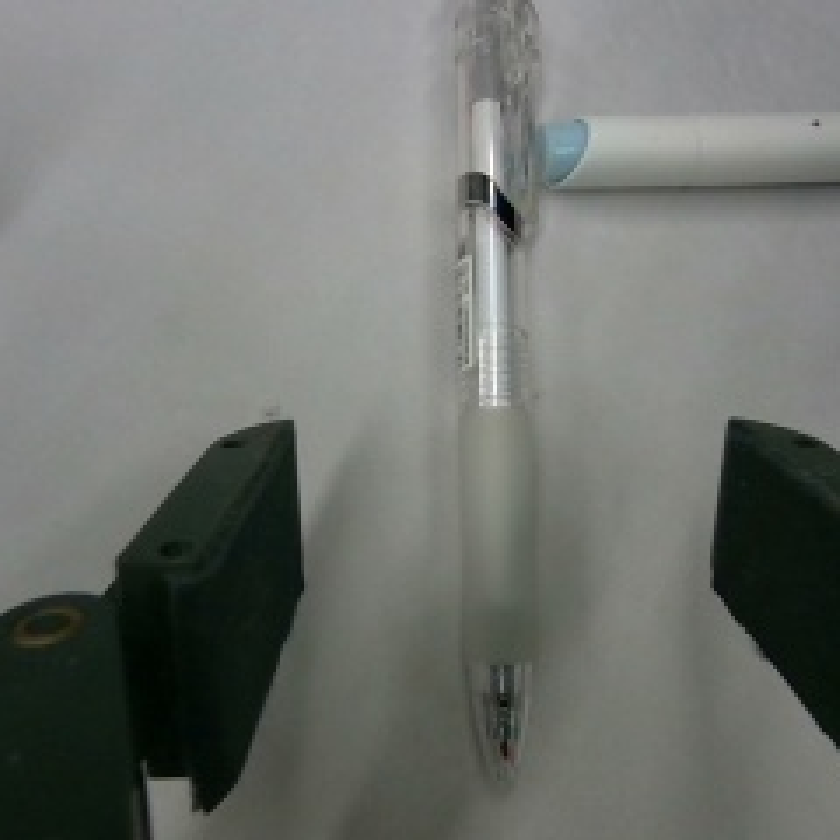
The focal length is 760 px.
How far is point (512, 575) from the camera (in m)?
0.123
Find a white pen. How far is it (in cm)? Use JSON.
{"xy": [495, 54], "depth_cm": 15.3}
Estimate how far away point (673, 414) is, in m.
0.135
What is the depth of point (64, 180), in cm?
13.7
